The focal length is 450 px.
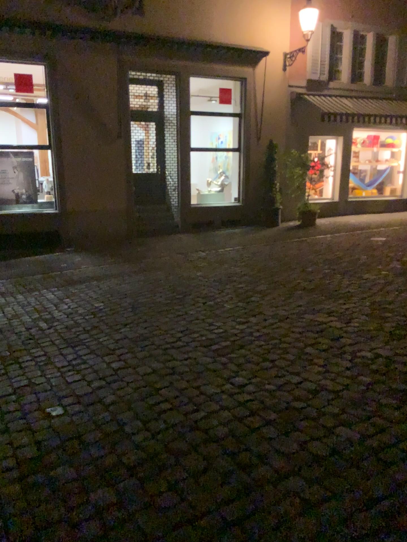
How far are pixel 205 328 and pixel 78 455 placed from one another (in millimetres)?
2174

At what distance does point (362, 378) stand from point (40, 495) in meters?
2.23

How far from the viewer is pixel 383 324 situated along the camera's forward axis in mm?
4348

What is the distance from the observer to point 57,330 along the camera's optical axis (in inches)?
186

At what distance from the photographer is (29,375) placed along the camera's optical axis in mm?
3654

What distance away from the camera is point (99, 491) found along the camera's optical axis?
2.24 metres

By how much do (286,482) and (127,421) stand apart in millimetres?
1110

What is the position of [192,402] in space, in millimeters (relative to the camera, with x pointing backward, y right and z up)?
(-3062, -67, -938)

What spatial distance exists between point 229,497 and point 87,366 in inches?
78.2

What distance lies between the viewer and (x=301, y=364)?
357 cm

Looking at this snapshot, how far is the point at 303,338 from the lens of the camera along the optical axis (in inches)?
162

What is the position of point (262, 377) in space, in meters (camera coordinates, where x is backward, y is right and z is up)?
(-3.39, 0.46, -0.85)

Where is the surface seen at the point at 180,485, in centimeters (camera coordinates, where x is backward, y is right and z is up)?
(-224, -11, -110)

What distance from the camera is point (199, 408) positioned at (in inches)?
117

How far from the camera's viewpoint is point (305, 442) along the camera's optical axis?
2527mm

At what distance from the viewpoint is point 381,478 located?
2184 mm

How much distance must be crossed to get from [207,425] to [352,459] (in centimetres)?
86
